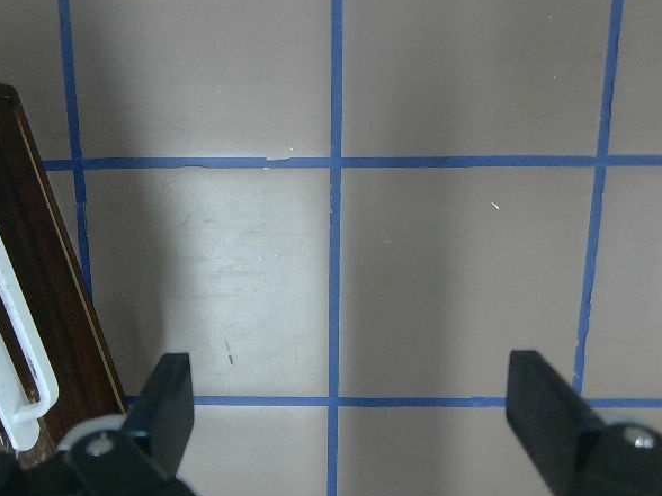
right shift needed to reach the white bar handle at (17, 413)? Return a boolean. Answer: false
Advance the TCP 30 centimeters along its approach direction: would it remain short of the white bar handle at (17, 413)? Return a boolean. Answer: false
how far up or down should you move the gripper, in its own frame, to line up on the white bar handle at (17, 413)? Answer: 11.7 centimeters down
